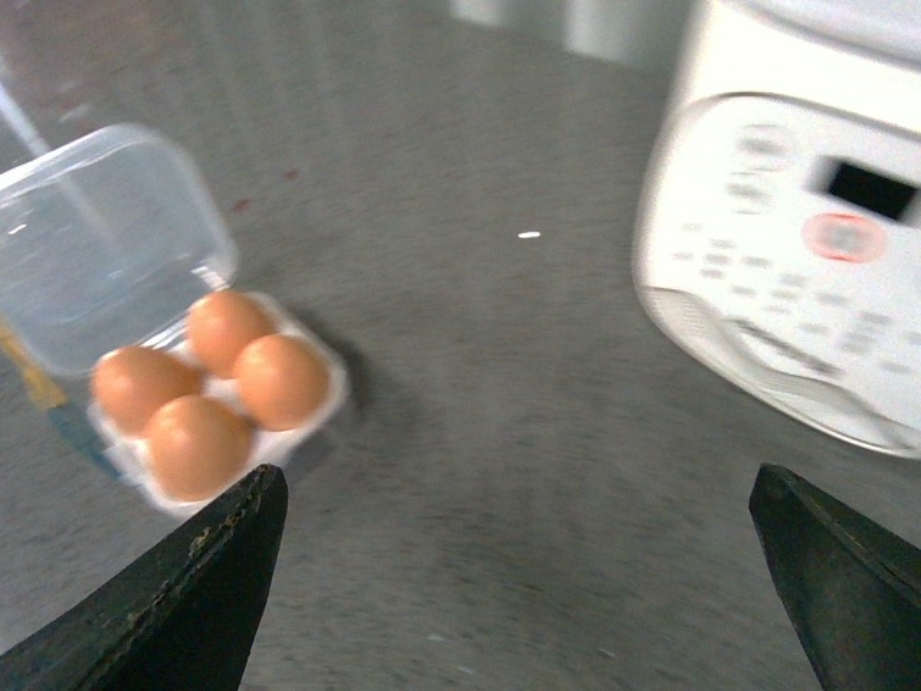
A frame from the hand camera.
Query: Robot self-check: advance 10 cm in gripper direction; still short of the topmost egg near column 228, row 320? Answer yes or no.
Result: Yes.
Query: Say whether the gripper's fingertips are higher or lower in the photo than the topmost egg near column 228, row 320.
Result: Lower.
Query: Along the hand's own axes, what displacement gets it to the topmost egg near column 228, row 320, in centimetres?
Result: Left: 12.2 cm, down: 5.5 cm, forward: 17.1 cm.
